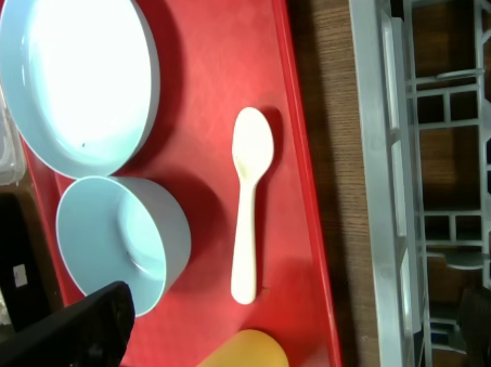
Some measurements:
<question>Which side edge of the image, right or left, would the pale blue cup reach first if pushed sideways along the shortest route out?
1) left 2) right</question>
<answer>1</answer>
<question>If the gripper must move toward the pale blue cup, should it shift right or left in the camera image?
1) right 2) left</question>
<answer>2</answer>
